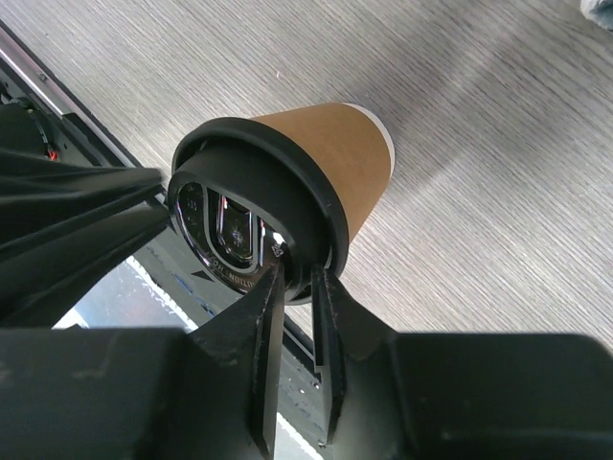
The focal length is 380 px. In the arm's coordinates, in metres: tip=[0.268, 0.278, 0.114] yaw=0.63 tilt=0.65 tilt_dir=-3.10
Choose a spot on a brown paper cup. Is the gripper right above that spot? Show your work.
Brown paper cup: pixel (346, 139)
Spot straight below the gripper: (300, 274)
Error right in the picture ≈ -0.010 m, after correcting for the viewing angle (in raw pixels, the point is right of the landing spot)
Error up in the picture ≈ 0.039 m
Picture right, in the arm's axes = (cos(yaw), sin(yaw)) = (cos(0.63), sin(0.63)) = (0.808, 0.589)
Picture up, in the arm's axes = (-sin(yaw), cos(yaw)) = (-0.589, 0.808)
Move = error right · picture right + error up · picture up = -0.010 · (0.808, 0.589) + 0.039 · (-0.589, 0.808) = (-0.031, 0.026) m
New position = tip + move = (0.268, 0.278) + (-0.031, 0.026) = (0.237, 0.304) m
Length of the move = √((-0.031)² + 0.026²) = 0.040 m
Lined up (within 0.02 m)? 0.040 ≥ 0.02, so no
